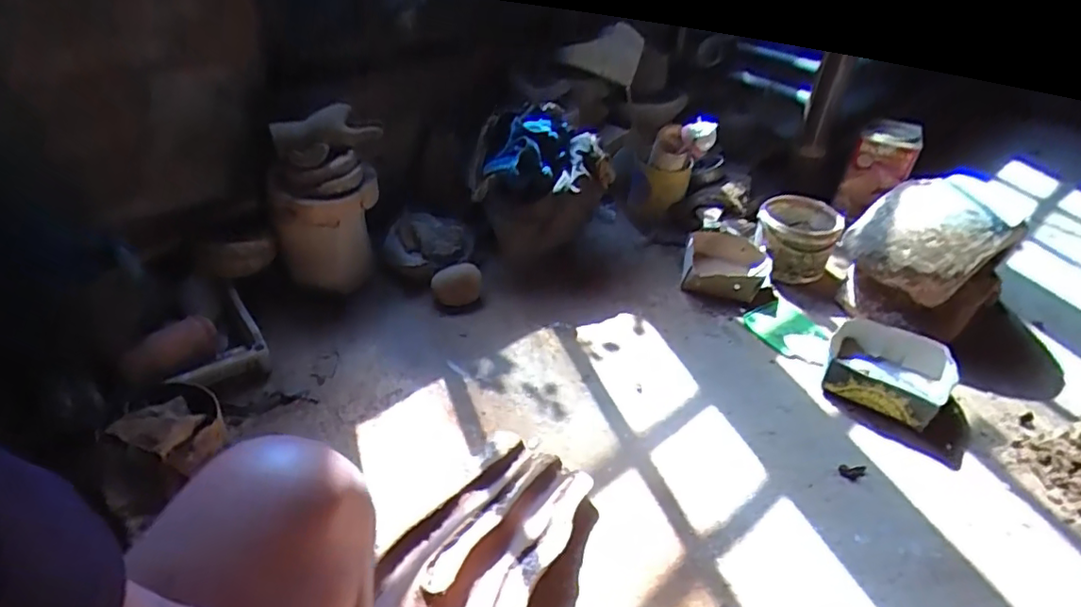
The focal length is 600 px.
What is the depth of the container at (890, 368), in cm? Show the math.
Endpoints: (830, 344), (950, 396)
Actual size ≈ 24.8 cm
Apparent size = √((950 − 830)² + (396 − 344)²) = 131 px
Depth = focal length × actual size / apparent size = 600 × 24.8 / 131 = 113.6 cm
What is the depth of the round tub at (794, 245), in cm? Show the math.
Endpoints: (754, 238), (840, 238)
Actual size ≈ 21.0 cm
Apparent size = 840 − 754 = 86 px
Depth = focal length × actual size / apparent size = 600 × 21.0 / 86 = 146.5 cm
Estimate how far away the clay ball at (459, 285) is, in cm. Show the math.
Endpoints: (430, 285), (482, 285)
Actual size ≈ 11.2 cm
Apparent size = 482 − 430 = 52 px
Depth = focal length × actual size / apparent size = 600 × 11.2 / 52 = 129.2 cm
